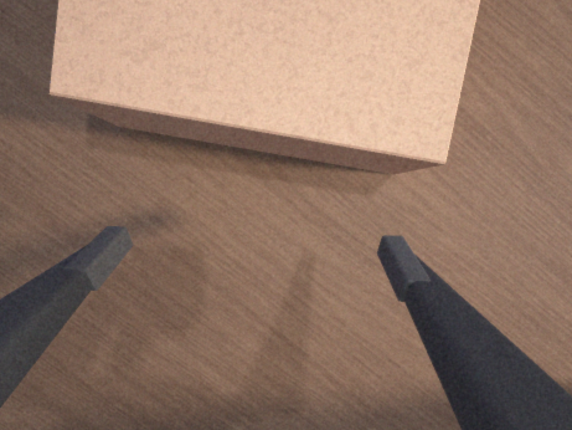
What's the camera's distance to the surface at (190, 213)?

13 cm

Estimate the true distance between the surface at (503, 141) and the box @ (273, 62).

13 cm

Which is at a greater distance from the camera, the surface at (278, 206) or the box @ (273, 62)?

The surface at (278, 206)

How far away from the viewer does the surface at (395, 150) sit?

9 cm

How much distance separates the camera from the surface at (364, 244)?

14 cm

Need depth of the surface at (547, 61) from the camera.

14 cm

